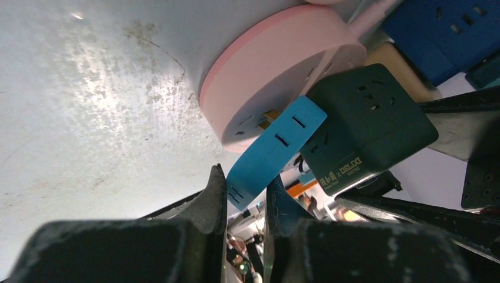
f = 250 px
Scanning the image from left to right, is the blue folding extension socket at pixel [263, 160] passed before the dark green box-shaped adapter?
yes

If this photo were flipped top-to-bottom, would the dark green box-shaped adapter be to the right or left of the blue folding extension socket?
right

